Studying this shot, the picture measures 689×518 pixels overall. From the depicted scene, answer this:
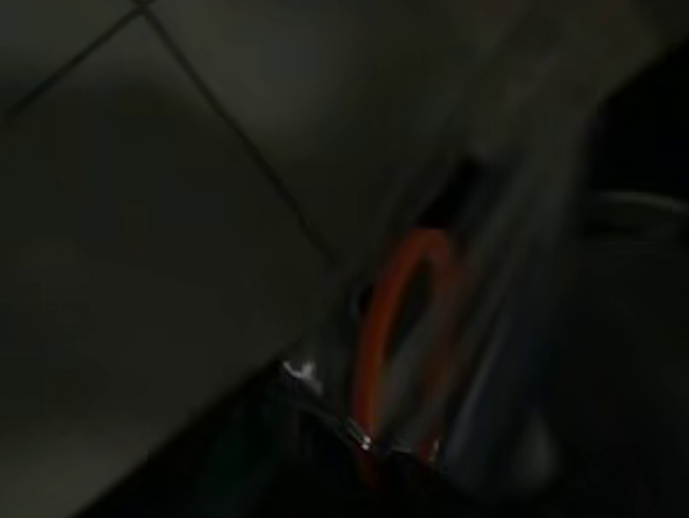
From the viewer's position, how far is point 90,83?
609 mm

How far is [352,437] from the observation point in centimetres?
10.4

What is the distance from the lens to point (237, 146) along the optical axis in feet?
2.03

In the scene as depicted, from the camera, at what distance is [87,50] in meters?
0.61
